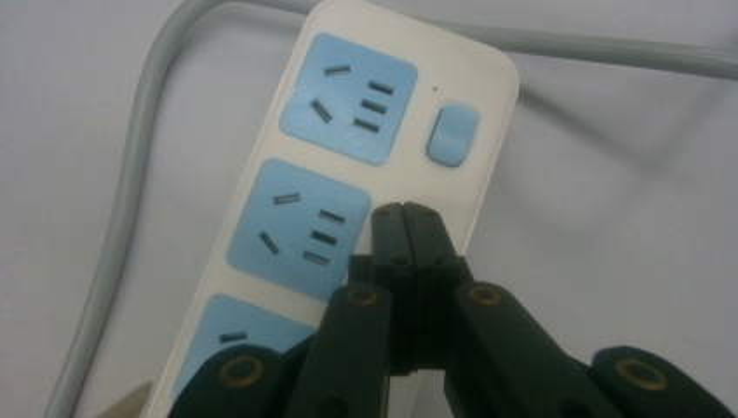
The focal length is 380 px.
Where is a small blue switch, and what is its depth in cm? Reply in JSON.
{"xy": [455, 128], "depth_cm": 11.4}
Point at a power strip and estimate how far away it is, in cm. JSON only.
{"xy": [385, 124], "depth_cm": 11.5}
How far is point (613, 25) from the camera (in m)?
0.15
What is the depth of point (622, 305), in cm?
14.1
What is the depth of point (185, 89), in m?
0.15
